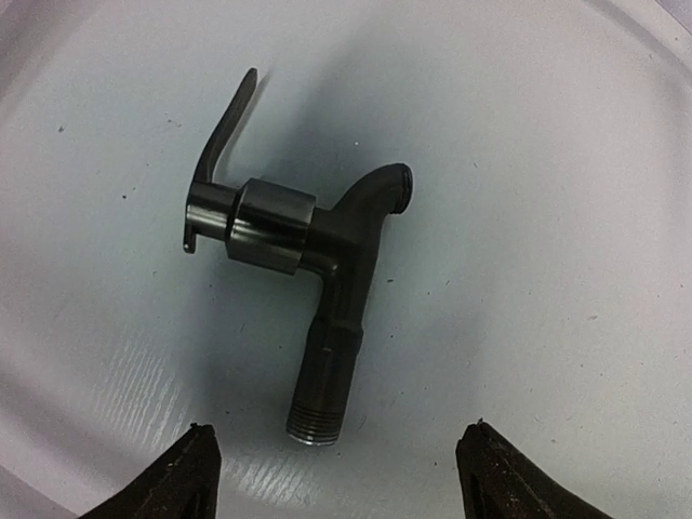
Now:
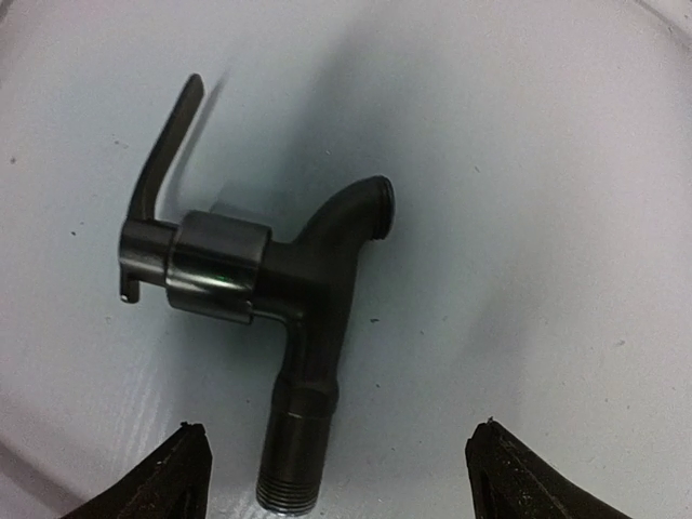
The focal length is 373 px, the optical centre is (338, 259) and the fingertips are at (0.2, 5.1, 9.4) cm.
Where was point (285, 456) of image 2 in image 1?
[318, 386]
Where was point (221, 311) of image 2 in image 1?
[272, 263]
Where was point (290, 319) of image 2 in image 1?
[326, 272]
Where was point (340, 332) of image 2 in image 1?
[366, 285]
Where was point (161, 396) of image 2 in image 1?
[200, 343]
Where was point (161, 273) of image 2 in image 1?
[224, 227]
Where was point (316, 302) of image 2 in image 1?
[349, 259]
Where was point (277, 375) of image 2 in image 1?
[311, 319]
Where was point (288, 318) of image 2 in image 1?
[325, 271]
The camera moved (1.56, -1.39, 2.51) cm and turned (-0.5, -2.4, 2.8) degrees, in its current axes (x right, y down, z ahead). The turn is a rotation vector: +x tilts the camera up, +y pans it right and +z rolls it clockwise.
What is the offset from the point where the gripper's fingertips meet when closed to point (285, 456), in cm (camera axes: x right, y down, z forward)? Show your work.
Same point in image 1: (318, 386)
Lens distortion: too large to triangulate
Depth by eye ~ 9.8 cm
Right of the camera ~ -1.5 cm
Down from the camera ~ 5.8 cm
From the fingertips = (right, down, depth) - fingertips = (-1.5, 5.8, 9.8) - (0.2, 5.1, 9.4) = (-1.7, 0.7, 0.4) cm
Is that point where the fingertips would close? yes
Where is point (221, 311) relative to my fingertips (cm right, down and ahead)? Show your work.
Same point in image 1: (272, 263)
Lens distortion: too large to triangulate
Depth by eye ~ 10.0 cm
Right of the camera ~ -3.3 cm
Down from the camera ~ 1.5 cm
From the fingertips = (right, down, depth) - fingertips = (-3.3, 1.5, 10.0) - (0.2, 5.1, 9.4) = (-3.5, -3.6, 0.6) cm
Is that point where the fingertips would close? no
